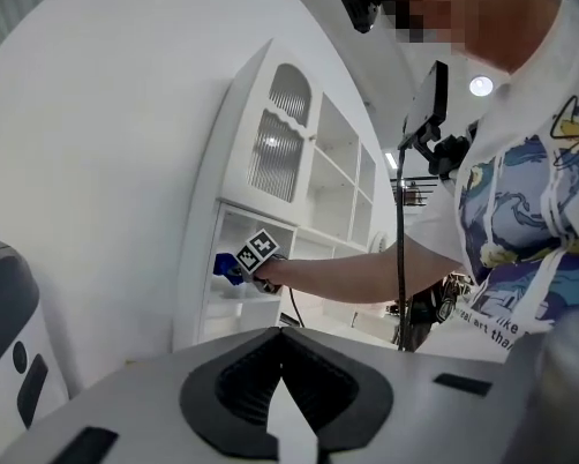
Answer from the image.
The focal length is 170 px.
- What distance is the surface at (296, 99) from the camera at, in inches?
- Approximately 21.1 in
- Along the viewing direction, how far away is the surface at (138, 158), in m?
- Approximately 0.425 m
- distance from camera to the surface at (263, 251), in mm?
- Approximately 400 mm
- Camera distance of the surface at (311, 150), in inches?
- Approximately 23.4 in
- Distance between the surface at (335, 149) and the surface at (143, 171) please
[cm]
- Approximately 96.5 cm
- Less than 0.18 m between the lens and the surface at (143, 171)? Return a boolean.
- False
